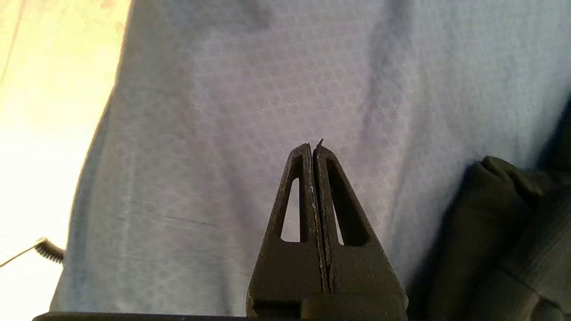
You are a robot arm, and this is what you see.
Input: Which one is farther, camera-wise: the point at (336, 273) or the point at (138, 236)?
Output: The point at (138, 236)
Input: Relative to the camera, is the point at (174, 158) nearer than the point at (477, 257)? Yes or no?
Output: Yes
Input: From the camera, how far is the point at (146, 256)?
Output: 16.6 cm
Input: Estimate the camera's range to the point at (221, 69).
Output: 15.1 cm
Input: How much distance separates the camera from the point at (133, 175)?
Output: 15.5 cm
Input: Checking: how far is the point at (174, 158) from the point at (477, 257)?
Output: 21.1 cm
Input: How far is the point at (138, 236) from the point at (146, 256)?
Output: 1.3 cm
